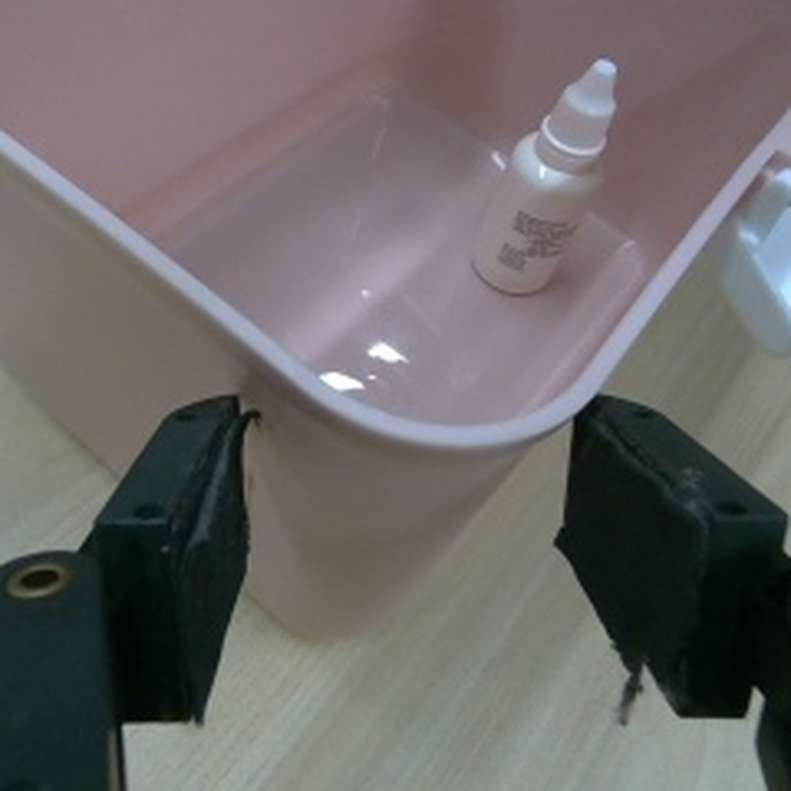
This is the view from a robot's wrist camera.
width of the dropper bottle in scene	2.8 centimetres.
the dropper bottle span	8.3 centimetres.
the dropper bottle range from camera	22.4 centimetres.
